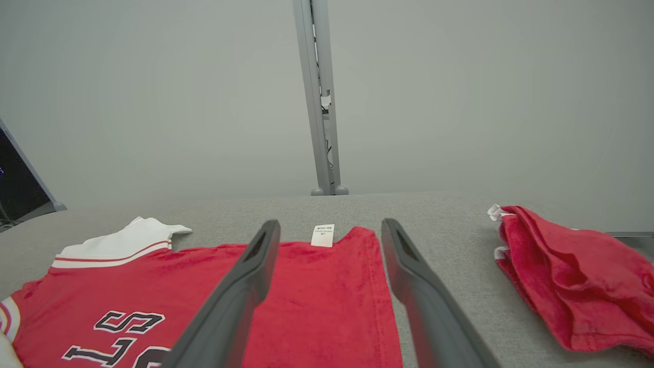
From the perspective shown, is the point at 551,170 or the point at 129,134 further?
the point at 129,134

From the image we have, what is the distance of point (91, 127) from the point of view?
726 mm

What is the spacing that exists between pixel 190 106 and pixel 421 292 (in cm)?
77.2

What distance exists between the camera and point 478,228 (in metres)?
0.324

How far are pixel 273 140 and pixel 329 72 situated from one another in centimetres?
22.7

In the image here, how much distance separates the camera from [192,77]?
640 mm

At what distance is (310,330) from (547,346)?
0.190m

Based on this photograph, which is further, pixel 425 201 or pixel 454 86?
pixel 454 86

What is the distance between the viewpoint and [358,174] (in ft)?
2.364

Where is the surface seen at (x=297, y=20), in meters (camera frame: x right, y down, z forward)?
(-0.067, -0.409, 0.566)

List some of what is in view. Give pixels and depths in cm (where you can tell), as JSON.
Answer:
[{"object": "slim grey upright post", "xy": [319, 96], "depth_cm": 63.8}, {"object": "dark slanted panel", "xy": [16, 173]}]

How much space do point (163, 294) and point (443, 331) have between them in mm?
301

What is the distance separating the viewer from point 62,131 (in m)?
0.738

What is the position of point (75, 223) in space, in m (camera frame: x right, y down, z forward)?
(-0.481, 0.041, 0.468)

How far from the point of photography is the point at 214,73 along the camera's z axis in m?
0.631

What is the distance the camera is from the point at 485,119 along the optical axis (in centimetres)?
60.7

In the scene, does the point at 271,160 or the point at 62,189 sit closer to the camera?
the point at 271,160

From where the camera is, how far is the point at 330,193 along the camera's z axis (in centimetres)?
75.6
